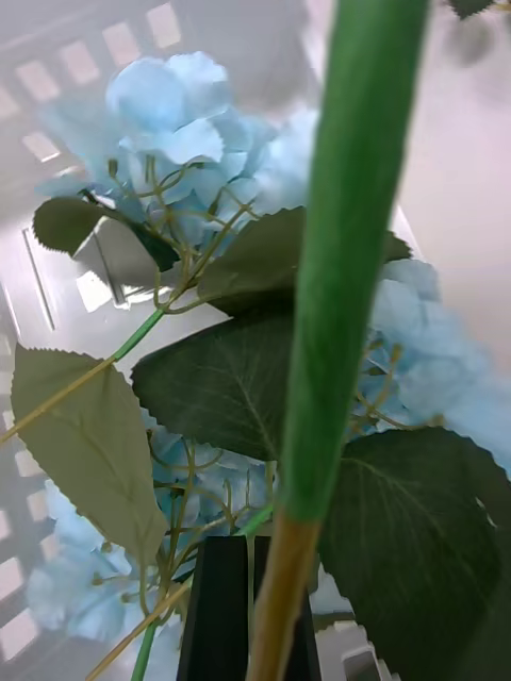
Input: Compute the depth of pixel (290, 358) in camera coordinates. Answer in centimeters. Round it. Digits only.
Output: 19
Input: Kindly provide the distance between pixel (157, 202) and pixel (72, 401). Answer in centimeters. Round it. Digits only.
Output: 10
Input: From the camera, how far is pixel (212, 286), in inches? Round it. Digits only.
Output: 8
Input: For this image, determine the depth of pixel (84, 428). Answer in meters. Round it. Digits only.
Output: 0.18
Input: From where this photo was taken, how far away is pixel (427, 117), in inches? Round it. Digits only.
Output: 11
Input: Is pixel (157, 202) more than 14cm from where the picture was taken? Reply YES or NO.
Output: YES
